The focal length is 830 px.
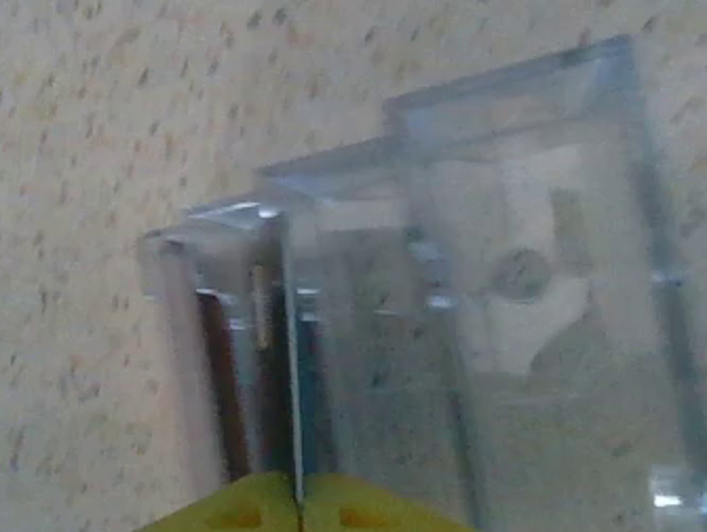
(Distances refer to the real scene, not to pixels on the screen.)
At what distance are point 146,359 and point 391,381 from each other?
2.45 inches

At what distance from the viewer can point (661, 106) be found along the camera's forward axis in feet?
0.531

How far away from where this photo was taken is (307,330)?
188mm

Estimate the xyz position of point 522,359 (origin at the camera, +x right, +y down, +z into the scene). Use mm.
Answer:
(34, 19, 172)

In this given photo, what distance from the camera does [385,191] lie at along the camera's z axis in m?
0.181

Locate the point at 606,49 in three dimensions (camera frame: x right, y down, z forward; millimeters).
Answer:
(50, -43, 165)

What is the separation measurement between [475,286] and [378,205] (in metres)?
0.027

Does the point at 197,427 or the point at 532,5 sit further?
the point at 197,427

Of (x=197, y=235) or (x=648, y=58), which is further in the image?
(x=197, y=235)

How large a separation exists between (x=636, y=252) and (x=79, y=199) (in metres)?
0.133

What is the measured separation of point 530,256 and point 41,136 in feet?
0.420

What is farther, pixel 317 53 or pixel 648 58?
pixel 317 53

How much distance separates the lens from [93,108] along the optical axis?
0.204m

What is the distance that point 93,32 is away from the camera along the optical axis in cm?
20.4

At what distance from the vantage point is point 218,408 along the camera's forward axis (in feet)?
0.644

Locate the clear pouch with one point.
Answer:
(522, 307)

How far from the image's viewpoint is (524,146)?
170mm

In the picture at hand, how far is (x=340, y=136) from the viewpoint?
7.21 inches
